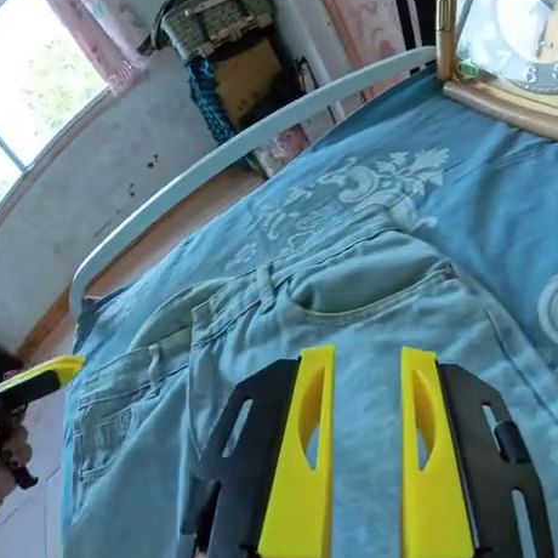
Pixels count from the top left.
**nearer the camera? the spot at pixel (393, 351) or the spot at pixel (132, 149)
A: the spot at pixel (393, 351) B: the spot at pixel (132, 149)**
A

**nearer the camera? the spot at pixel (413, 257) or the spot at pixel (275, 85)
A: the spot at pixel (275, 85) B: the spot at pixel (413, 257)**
B

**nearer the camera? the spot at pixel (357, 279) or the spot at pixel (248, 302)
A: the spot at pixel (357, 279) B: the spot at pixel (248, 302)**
A

